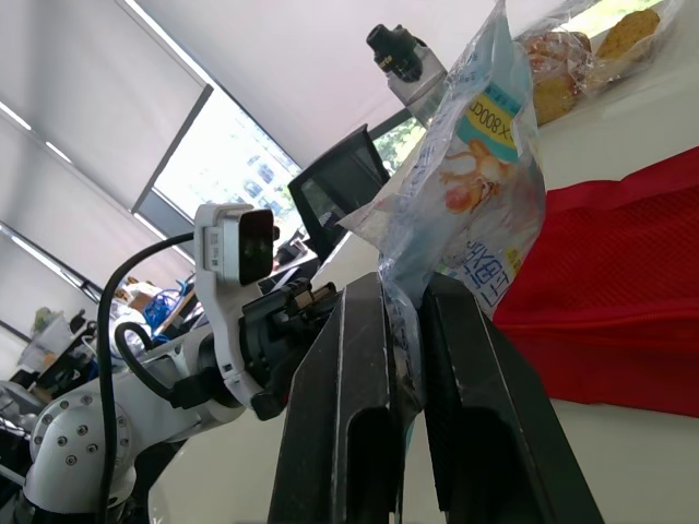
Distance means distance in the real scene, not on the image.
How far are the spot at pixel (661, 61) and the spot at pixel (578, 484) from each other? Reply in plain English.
Straight-line distance, the spot at pixel (661, 61) to the spot at pixel (578, 484): 49.7 cm.
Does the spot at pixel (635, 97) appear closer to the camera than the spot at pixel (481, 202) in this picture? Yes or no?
no
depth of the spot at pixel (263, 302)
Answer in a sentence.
The spot at pixel (263, 302) is at a depth of 25.0 cm.
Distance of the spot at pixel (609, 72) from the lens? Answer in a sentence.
The camera sees the spot at pixel (609, 72) at a depth of 42.6 cm.
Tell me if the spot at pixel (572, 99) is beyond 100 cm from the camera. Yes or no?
no
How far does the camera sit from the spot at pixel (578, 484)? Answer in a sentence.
From the lens, the spot at pixel (578, 484) is about 5.3 cm away.
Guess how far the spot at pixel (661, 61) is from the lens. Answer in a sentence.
The range from the camera to the spot at pixel (661, 61) is 40.5 cm.
